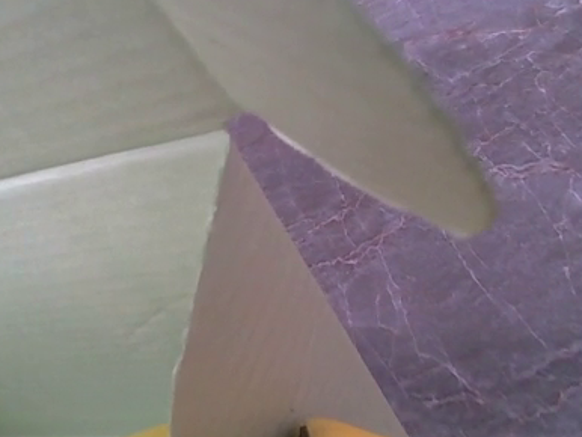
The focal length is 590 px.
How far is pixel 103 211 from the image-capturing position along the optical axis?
0.285 feet

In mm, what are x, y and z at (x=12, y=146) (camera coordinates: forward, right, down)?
(80, -39, -10)

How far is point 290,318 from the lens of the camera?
0.298 feet

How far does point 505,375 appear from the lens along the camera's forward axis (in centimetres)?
16.6

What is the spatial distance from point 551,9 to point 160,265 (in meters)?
0.201

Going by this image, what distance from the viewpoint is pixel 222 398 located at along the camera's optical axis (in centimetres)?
7.7

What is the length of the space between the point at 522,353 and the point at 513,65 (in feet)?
0.361

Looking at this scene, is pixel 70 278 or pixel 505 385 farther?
pixel 505 385

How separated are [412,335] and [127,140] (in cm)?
12.9

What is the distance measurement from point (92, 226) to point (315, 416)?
0.048 metres

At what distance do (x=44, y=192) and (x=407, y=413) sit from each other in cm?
12.5

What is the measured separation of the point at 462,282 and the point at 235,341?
0.400ft

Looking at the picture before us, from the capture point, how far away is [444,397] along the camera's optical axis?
169 mm

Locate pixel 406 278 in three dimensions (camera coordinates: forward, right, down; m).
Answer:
(0.193, 0.037, 0.019)

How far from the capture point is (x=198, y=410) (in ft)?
0.238

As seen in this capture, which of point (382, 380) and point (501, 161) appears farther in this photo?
point (501, 161)

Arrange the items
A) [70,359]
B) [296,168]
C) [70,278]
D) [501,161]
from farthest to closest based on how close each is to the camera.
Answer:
[296,168] → [501,161] → [70,359] → [70,278]

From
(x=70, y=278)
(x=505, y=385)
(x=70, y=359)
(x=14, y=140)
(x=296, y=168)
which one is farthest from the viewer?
(x=296, y=168)

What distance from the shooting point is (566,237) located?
0.595 feet

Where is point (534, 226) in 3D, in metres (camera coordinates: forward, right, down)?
(0.187, 0.075, 0.003)

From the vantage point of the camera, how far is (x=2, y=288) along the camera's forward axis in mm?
107

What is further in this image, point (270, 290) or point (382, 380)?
point (382, 380)

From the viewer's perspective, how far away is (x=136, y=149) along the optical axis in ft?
0.253
